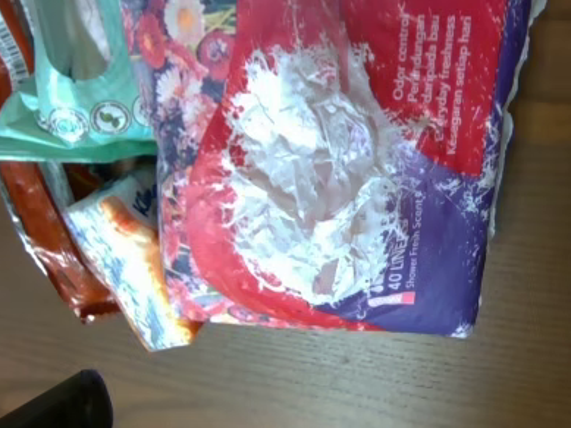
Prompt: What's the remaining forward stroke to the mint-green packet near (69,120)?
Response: It's 4.2 inches.

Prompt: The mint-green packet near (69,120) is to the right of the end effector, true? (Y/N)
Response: N

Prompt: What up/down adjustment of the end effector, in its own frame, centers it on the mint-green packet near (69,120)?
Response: It's 1.3 inches up.

